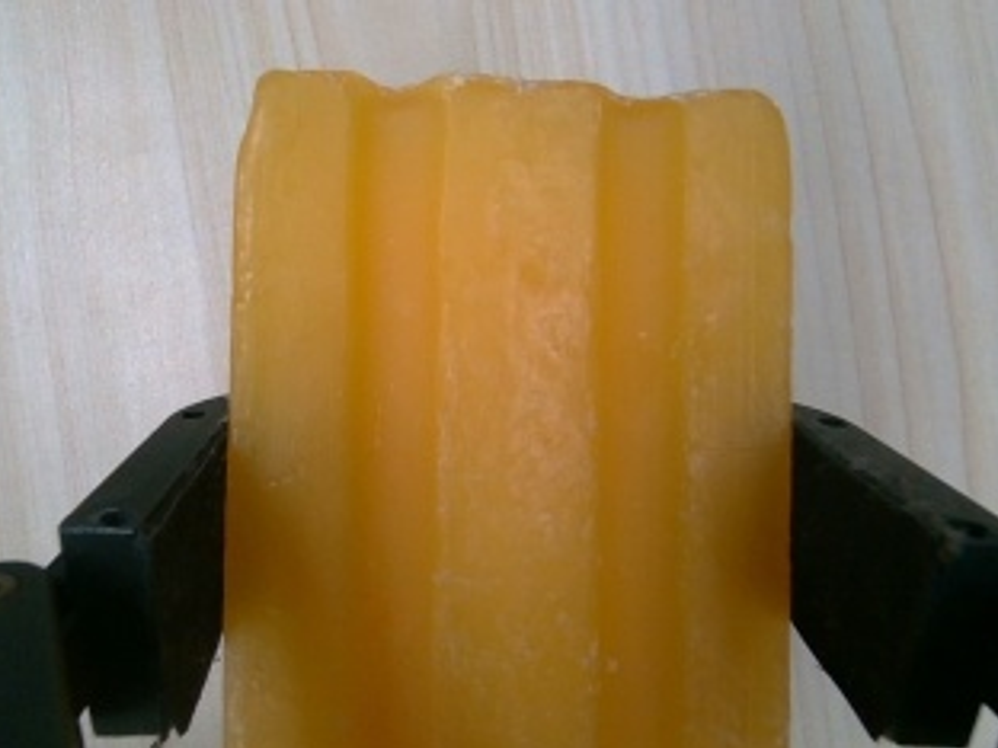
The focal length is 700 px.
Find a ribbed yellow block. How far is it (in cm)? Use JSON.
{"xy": [506, 417], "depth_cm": 7.6}
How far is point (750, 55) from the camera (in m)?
0.173
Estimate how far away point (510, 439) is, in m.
0.076
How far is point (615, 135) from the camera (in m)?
0.079
